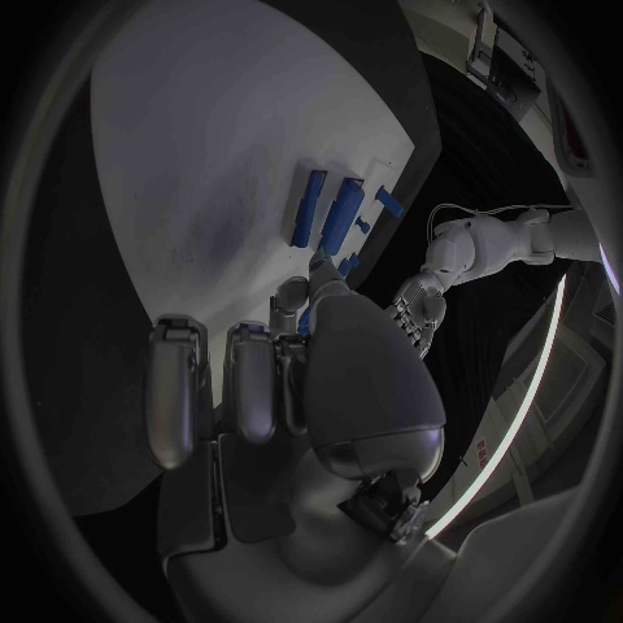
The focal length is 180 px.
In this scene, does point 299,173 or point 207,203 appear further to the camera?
point 299,173

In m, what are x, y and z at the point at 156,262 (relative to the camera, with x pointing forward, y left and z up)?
(0.071, 0.079, 0.020)

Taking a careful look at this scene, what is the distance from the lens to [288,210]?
0.128 meters

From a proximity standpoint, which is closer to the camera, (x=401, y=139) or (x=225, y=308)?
(x=225, y=308)

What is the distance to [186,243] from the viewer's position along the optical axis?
0.263 ft

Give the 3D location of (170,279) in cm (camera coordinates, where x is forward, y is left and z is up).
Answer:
(8.4, 7.9, 1.4)

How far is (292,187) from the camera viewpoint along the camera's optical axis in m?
0.115

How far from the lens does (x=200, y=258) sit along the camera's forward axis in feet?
0.308

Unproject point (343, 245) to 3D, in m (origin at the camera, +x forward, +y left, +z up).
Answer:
(0.254, -0.056, 0.078)

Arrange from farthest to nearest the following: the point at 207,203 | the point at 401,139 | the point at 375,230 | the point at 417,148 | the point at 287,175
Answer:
the point at 375,230 → the point at 417,148 → the point at 401,139 → the point at 287,175 → the point at 207,203

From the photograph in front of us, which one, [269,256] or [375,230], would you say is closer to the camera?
[269,256]

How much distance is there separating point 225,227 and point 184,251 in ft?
0.087

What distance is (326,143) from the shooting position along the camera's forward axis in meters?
0.108

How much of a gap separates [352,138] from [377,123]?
0.042 meters

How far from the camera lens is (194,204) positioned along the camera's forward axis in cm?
7.1

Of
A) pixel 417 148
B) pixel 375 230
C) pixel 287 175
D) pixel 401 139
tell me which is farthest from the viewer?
pixel 375 230

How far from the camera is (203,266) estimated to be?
9.9 centimetres

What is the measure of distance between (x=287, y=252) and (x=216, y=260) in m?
0.074

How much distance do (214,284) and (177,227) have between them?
0.049 metres

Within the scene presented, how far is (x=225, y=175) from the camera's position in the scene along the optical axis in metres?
0.075

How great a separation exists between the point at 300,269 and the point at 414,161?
0.314m

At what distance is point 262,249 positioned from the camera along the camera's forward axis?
13.5cm
